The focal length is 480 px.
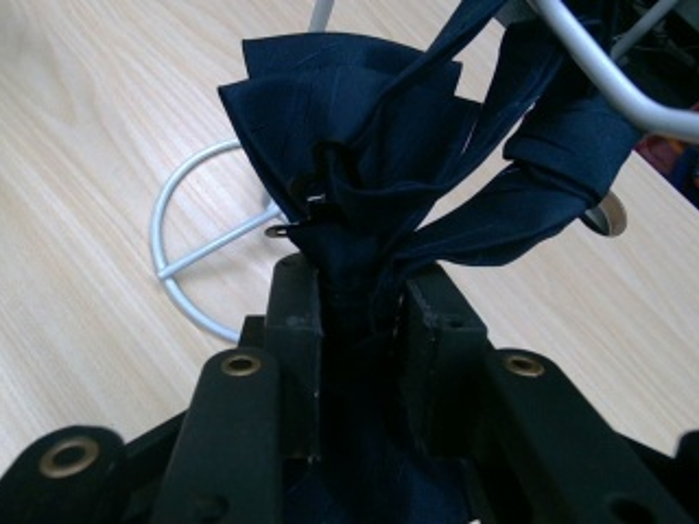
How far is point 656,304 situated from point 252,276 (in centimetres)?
28.7

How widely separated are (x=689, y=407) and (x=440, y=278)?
32.2cm

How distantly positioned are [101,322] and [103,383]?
0.102 feet

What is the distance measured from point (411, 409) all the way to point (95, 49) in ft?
1.044

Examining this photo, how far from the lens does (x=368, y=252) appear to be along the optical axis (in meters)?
0.095

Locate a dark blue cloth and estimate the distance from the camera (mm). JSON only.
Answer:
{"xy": [374, 140], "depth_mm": 95}

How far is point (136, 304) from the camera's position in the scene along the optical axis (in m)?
0.241

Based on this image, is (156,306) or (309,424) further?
(156,306)

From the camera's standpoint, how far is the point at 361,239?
3.72 inches

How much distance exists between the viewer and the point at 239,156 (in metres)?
0.296

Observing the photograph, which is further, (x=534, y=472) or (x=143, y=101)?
(x=143, y=101)

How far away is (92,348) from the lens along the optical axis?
0.225 m

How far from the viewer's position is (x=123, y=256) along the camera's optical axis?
0.248 metres

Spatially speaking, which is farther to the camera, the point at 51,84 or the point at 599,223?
the point at 599,223

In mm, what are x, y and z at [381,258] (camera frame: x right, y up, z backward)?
(6, 1, -96)

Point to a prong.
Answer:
[636, 92]

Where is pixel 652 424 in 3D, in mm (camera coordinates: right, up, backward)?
(189, -102, -312)

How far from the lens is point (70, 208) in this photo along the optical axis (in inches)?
9.82

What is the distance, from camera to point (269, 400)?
6.3 cm
